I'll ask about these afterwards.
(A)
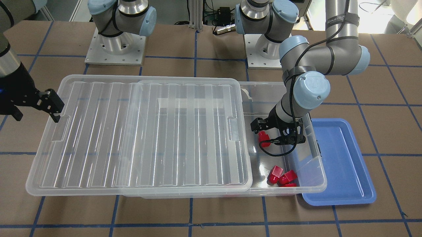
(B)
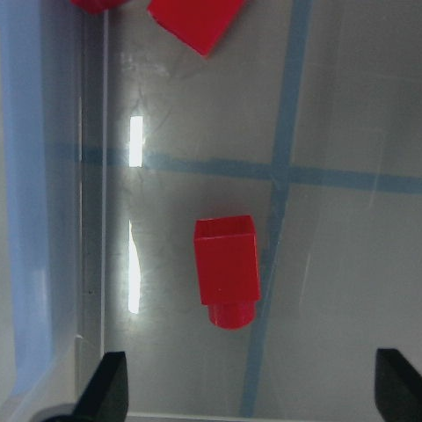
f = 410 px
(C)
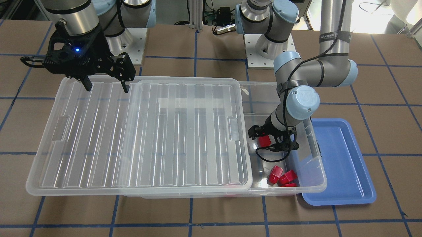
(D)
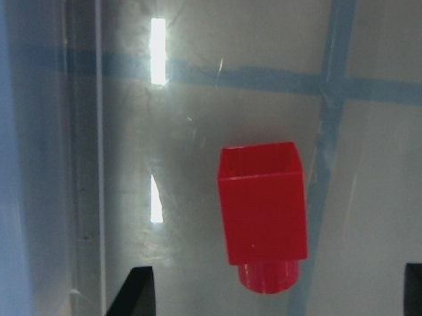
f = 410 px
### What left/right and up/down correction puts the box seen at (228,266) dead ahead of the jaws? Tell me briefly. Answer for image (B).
Move the gripper 0.007m to the left and 0.026m up.

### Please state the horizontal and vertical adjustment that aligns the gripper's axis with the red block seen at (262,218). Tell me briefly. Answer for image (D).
Move 0.006m to the left and 0.026m up to align with the red block seen at (262,218).

